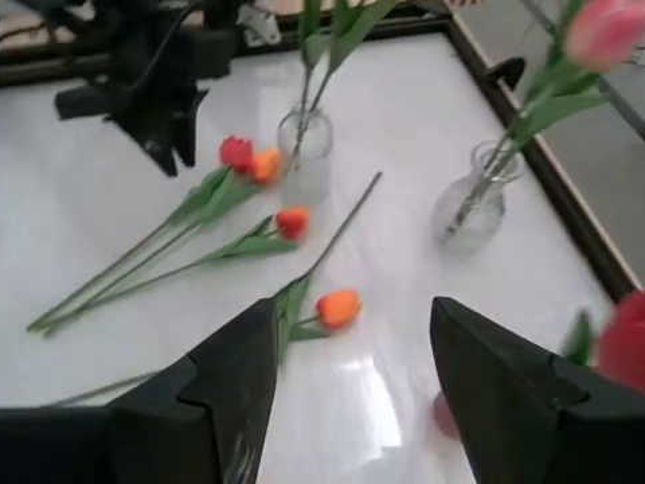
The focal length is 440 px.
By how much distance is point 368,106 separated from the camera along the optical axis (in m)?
0.64

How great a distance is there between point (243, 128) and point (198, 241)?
0.19 m

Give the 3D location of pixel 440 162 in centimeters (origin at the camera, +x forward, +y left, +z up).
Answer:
(59.3, -15.8, 10.8)

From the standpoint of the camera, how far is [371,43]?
725mm

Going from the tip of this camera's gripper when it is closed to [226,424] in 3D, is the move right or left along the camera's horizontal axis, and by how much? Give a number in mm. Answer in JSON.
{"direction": "left", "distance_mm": 23}

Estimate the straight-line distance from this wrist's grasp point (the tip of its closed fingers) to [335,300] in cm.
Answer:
33.8

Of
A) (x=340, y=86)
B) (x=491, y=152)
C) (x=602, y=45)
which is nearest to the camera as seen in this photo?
(x=602, y=45)

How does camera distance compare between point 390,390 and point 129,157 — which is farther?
point 129,157

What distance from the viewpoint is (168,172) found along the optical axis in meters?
0.42

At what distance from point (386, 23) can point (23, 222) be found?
616 millimetres

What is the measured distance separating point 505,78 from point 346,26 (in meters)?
0.42

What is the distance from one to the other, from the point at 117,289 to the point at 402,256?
0.32 metres

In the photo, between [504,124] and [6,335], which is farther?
[504,124]

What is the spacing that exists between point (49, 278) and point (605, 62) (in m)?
0.53

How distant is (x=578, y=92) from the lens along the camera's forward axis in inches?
11.69

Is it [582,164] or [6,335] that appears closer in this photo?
[6,335]

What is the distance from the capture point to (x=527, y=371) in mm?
68

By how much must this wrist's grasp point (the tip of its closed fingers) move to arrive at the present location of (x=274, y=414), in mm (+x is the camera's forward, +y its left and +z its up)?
(303, 54, -145)

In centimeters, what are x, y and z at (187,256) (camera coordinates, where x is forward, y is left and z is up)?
(49.7, 15.5, -1.6)

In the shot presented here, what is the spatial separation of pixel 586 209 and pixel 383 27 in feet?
1.39

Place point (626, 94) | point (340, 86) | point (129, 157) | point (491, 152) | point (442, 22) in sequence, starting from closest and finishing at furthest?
point (491, 152) < point (129, 157) < point (340, 86) < point (442, 22) < point (626, 94)

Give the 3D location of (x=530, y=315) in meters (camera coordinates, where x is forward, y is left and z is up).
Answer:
(0.479, -0.227, -0.080)

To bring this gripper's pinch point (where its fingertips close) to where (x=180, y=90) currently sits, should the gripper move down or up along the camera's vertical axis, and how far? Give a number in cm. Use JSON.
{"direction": "up", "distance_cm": 15.6}

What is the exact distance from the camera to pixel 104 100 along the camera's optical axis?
1.077 ft

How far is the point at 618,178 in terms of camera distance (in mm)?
1760

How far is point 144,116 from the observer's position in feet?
1.25

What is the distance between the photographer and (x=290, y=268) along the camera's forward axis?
19.54 inches
